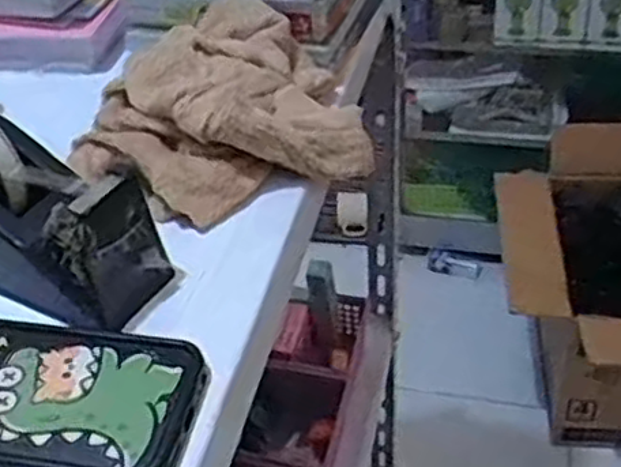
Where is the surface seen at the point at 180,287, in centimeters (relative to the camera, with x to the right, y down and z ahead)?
(-7.1, 3.0, 47.0)

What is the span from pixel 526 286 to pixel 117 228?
1117 millimetres

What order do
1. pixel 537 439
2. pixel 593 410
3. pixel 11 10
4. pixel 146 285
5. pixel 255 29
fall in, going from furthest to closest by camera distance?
pixel 537 439 → pixel 593 410 → pixel 11 10 → pixel 255 29 → pixel 146 285

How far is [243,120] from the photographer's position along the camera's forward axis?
490 mm

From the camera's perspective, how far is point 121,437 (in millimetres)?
383

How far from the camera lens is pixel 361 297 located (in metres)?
1.028

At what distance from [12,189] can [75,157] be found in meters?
0.083

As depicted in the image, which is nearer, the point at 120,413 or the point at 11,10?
the point at 120,413

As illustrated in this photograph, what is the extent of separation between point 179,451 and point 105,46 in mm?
366

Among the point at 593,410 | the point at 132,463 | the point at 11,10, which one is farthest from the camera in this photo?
the point at 593,410

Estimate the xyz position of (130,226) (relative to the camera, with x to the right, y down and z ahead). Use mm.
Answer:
(-92, -4, 434)

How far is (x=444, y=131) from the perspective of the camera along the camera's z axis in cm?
184.0

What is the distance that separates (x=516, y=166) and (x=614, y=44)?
32.1 cm

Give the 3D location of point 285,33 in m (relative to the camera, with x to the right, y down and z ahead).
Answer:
(-0.017, -0.136, 0.574)

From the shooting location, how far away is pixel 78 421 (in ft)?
1.286

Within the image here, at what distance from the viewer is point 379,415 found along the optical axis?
4.040 ft

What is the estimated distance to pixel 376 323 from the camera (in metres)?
1.059

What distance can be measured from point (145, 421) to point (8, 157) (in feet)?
0.522

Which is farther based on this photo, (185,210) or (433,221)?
(433,221)

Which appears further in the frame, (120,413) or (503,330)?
(503,330)

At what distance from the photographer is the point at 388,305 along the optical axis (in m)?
1.066

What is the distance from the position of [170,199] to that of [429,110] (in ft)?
4.507

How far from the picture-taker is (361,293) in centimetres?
102.4
